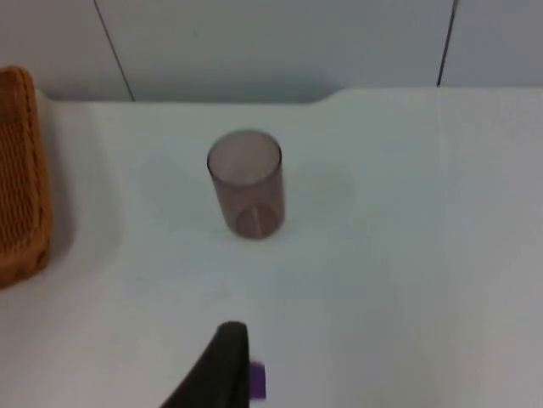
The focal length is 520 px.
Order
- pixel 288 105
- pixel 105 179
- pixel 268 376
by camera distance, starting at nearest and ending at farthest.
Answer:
pixel 268 376, pixel 105 179, pixel 288 105

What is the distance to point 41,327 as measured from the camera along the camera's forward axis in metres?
0.50

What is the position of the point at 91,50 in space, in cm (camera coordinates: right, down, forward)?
(-22.7, -21.3, 66.0)

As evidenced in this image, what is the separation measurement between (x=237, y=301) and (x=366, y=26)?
1.126ft

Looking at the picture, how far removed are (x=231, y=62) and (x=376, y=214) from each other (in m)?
0.27

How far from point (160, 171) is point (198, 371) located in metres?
0.54

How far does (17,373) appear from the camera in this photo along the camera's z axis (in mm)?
474

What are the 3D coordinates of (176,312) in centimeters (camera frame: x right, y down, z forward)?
(-9.1, 9.0, 49.7)

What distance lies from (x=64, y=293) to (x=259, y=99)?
352 millimetres

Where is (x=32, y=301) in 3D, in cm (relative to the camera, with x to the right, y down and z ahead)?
(-23.6, 8.2, 51.8)

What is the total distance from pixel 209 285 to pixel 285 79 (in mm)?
302

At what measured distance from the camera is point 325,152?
0.60 m

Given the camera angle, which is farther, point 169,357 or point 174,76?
point 174,76

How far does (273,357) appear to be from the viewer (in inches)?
18.15

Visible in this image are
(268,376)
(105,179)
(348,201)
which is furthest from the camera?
(105,179)

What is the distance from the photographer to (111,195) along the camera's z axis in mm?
594

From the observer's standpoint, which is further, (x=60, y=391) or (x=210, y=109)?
(x=210, y=109)

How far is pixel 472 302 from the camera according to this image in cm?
47.4

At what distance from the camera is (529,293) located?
0.47m

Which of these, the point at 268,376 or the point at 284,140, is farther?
the point at 284,140

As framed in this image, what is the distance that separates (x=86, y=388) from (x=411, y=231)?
340 mm

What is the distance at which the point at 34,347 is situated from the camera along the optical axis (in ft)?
1.60

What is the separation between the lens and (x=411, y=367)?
1.458 feet
